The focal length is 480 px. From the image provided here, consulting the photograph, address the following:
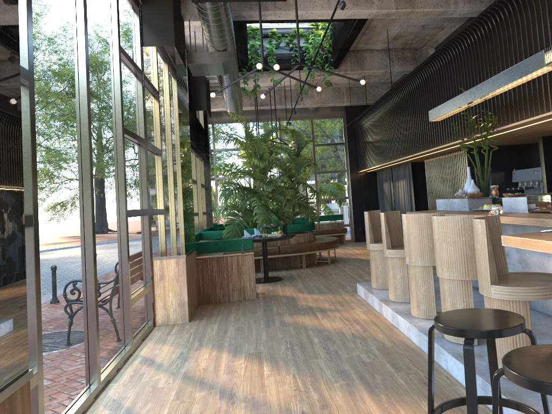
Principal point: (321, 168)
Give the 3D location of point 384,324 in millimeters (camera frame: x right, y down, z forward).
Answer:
(640, 1587, 4885)

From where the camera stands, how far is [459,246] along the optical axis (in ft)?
11.8

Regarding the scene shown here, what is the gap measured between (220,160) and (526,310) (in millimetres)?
11810

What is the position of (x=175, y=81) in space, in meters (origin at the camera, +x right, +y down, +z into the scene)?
(-1.75, -1.05, 5.73)

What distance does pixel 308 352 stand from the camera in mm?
4153

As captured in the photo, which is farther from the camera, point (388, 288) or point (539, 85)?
point (388, 288)

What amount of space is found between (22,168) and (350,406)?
92.2 inches

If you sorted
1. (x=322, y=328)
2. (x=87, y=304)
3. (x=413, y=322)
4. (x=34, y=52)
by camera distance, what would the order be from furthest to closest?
(x=322, y=328), (x=413, y=322), (x=87, y=304), (x=34, y=52)

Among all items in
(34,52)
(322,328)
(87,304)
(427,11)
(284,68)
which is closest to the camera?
(34,52)

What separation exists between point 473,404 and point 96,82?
371 cm

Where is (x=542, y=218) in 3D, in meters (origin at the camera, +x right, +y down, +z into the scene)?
(1.68, 0.38, 3.64)

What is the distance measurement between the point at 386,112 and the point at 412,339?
7388 millimetres

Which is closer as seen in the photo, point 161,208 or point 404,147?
point 161,208

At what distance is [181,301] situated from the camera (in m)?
5.55

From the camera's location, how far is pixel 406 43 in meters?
10.0

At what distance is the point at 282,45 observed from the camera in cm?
1022

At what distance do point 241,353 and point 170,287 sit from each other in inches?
66.7

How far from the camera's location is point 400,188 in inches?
468

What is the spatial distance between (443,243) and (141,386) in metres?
2.54

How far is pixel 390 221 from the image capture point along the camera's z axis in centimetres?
557

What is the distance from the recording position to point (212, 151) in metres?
10.4

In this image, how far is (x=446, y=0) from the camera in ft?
23.2

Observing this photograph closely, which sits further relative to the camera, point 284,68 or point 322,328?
point 284,68
